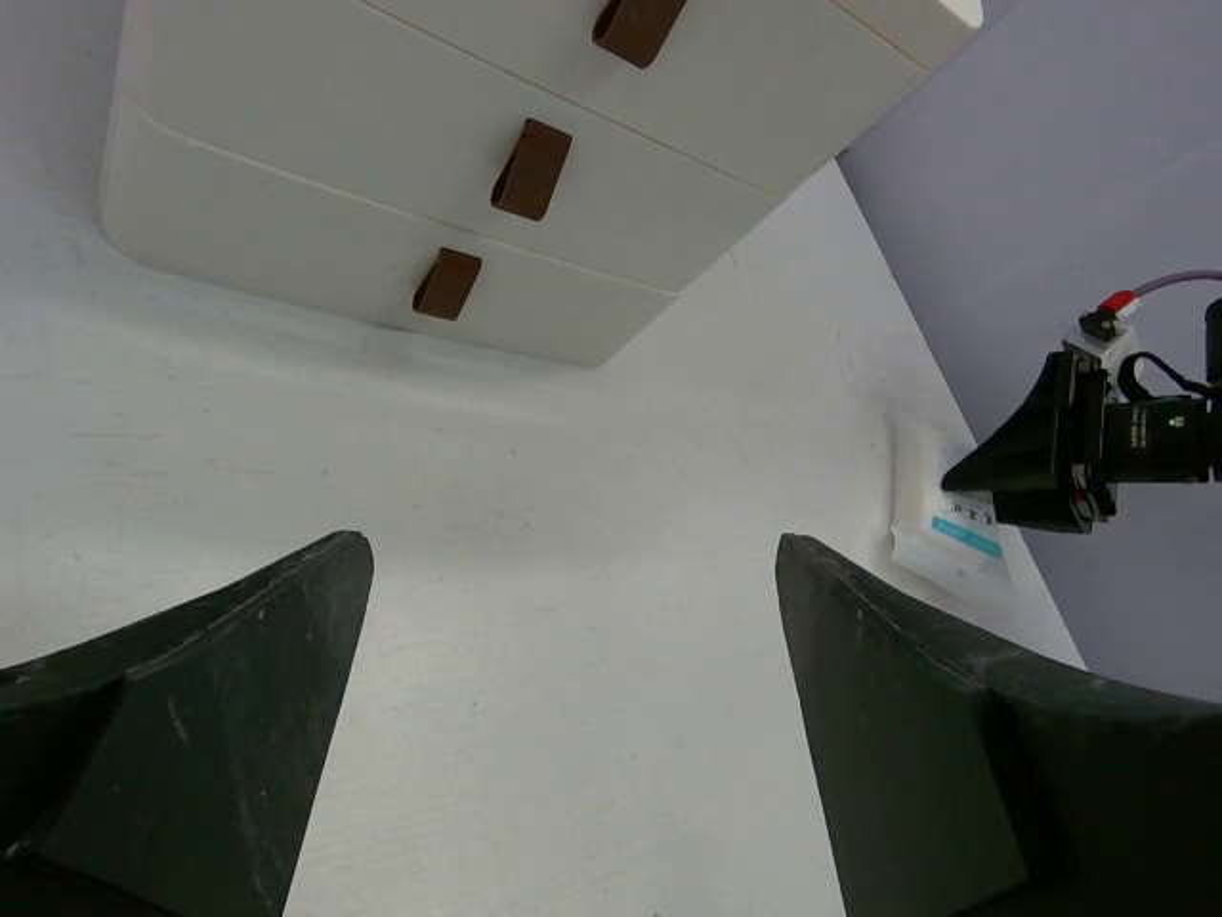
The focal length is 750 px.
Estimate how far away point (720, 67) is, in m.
0.271
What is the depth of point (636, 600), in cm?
39.0
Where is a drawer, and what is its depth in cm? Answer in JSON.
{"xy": [197, 211], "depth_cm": 28.9}
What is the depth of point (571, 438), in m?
0.414
